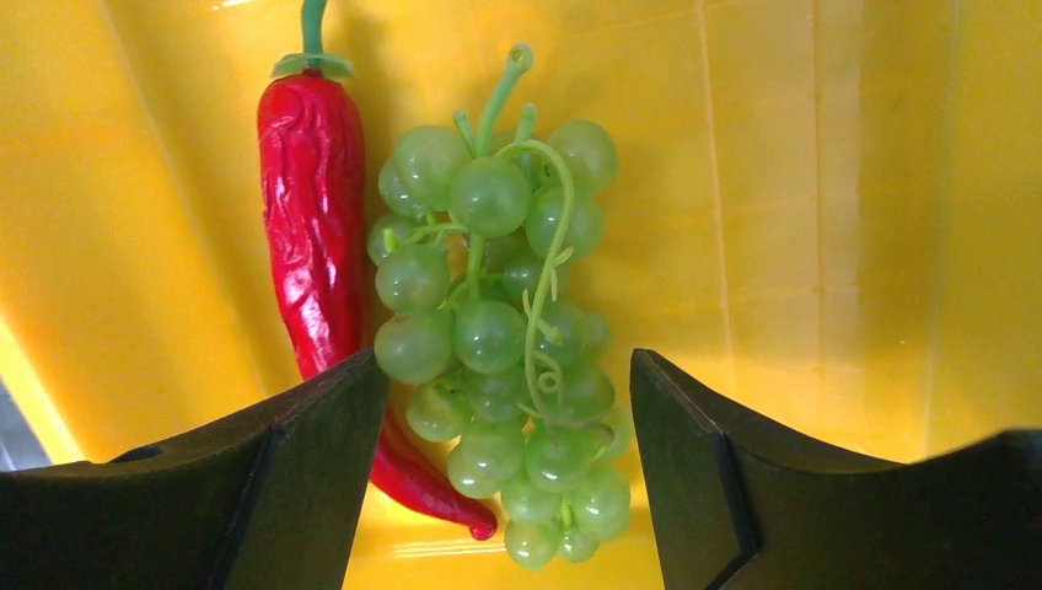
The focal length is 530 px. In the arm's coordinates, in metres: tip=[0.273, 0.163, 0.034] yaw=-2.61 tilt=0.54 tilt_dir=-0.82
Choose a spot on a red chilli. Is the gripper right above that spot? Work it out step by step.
Red chilli: pixel (309, 123)
Going straight down, the gripper lands at: (510, 359)
Offset right in the image ≈ -0.047 m
Offset up in the image ≈ 0.062 m
Image right, in the arm's axes = (cos(yaw), sin(yaw)) = (cos(-2.61), sin(-2.61)) = (-0.862, -0.507)
Image up, in the arm's axes = (-sin(yaw), cos(yaw)) = (0.507, -0.862)
Move = offset right * image right + offset up * image up = -0.047 * (-0.862, -0.507) + 0.062 * (0.507, -0.862) = (0.072, -0.030) m
Goal = tip + move = (0.273, 0.163) + (0.072, -0.030) = (0.345, 0.133) m
Distance to move = sqrt(0.072^2 + (-0.030)^2) = 0.078 m
Lined up (within 0.02 m)? 0.078 >= 0.02, so no
